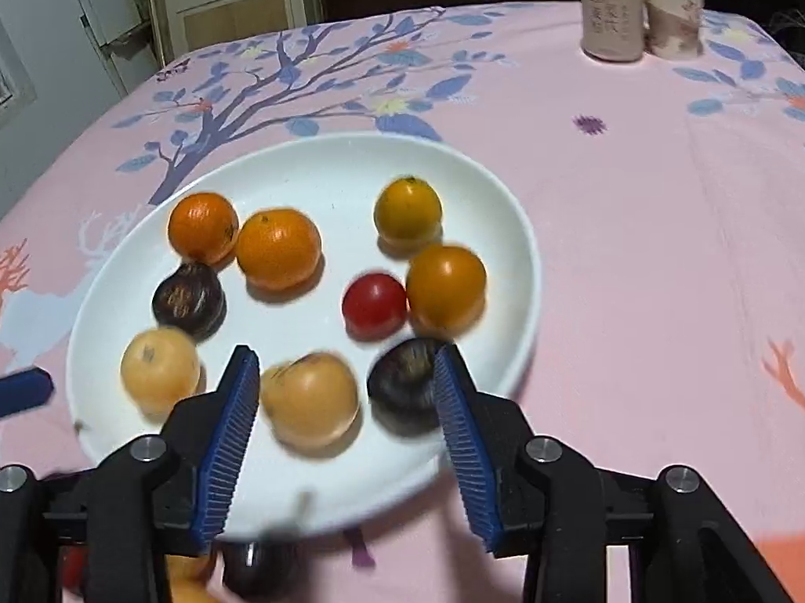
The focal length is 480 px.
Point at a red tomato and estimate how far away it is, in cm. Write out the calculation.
Location: (374, 305)
Edge pixels: (374, 272), (374, 340)
Span in pixels = 340 - 272 = 68 px
True span: about 3.2 cm
Distance from the camera = focal length * true span / span in pixels = 480 * 3.2 / 68 = 22.6 cm
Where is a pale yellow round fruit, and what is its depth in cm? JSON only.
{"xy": [160, 368], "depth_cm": 20.8}
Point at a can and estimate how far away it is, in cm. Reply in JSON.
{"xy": [613, 33], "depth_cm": 37.7}
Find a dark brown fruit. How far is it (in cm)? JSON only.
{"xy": [190, 305], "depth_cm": 25.1}
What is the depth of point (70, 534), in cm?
6.3
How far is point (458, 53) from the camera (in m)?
0.471
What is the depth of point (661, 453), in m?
0.156
